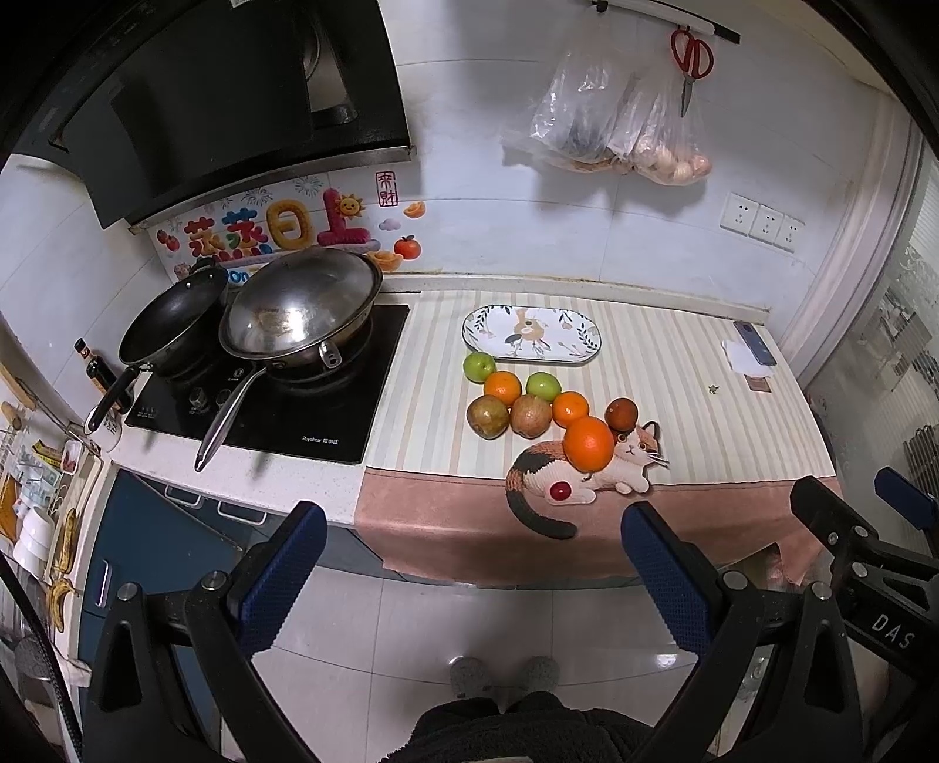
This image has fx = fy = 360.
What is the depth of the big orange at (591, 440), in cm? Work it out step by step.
Physical size ≈ 7.8 cm
Edge pixels: (570, 463), (607, 425)
Apparent size = √((607 - 570)² + (463 - 425)²) = 53 px
Distance = focal length · physical size / apparent size = 360 · 7.8 / 53 = 53.0 cm
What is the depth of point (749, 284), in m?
0.698
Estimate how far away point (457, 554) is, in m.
0.522
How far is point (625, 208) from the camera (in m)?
0.623
